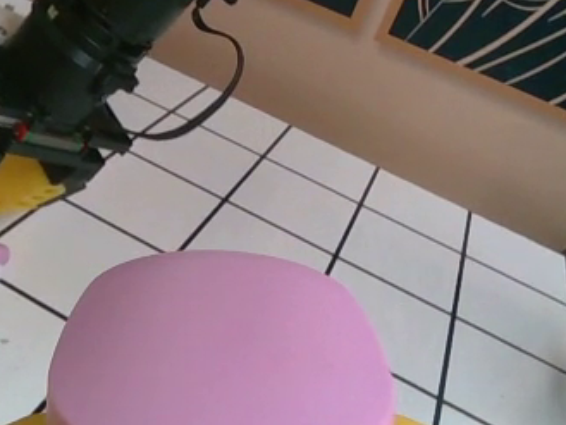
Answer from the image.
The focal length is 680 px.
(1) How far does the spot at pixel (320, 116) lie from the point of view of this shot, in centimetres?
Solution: Approx. 77.9 centimetres
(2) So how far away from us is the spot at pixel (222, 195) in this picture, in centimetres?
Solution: Approx. 56.6 centimetres
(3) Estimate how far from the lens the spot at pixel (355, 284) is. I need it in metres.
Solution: Approx. 0.531 metres
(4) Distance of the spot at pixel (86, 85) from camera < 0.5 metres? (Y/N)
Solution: Y
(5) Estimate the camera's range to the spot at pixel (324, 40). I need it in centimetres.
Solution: Approx. 74.4 centimetres
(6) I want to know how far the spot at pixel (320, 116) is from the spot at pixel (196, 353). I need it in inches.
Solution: Approx. 28.3 inches
